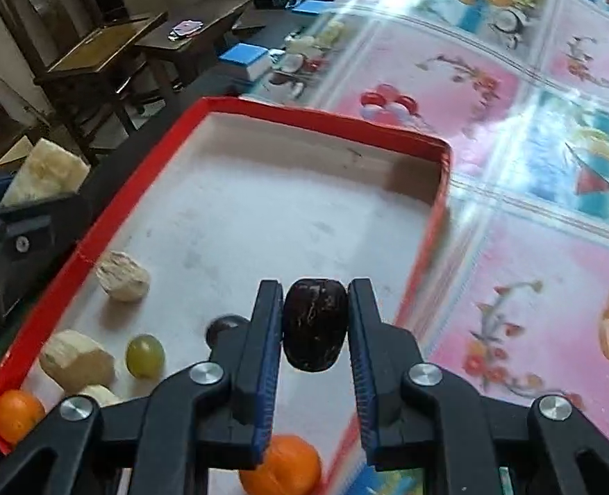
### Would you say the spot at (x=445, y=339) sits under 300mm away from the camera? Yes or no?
yes

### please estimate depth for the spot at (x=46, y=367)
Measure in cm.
around 20.9cm

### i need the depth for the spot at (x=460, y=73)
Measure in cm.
around 31.8cm

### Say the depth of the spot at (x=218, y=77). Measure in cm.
around 41.1cm

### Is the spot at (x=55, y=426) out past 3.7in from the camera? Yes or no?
no

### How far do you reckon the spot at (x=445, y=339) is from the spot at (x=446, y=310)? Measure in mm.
around 17mm

